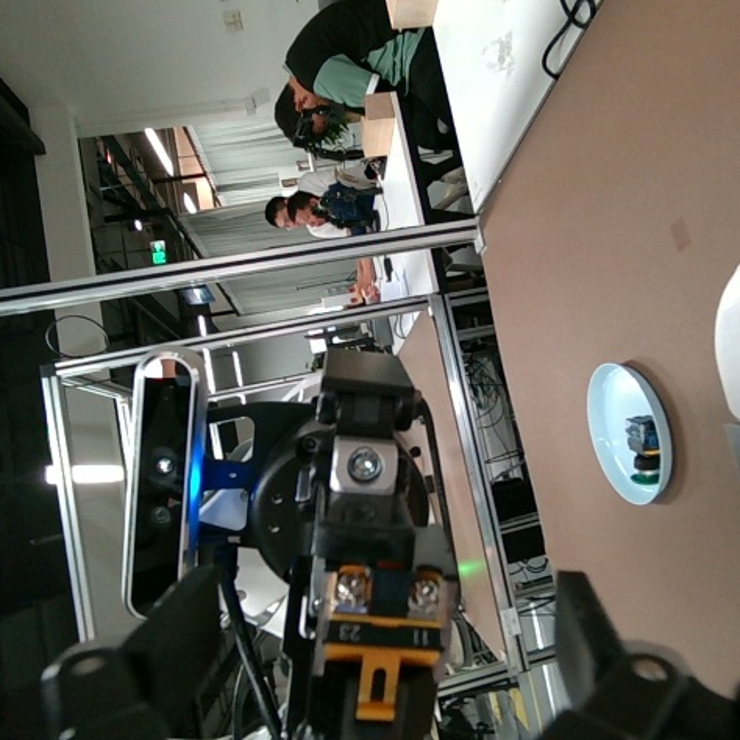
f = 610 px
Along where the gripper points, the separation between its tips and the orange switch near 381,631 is 1.7 cm.
